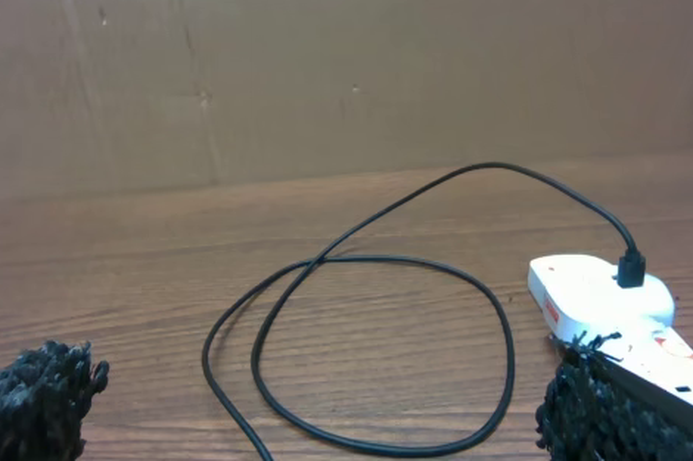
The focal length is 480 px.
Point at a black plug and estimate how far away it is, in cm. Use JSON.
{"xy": [630, 276], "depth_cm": 29.2}
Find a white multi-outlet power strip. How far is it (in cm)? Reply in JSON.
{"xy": [590, 308], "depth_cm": 28.9}
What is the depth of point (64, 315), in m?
0.420
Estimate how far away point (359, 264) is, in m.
0.448
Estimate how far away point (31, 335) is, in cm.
40.1
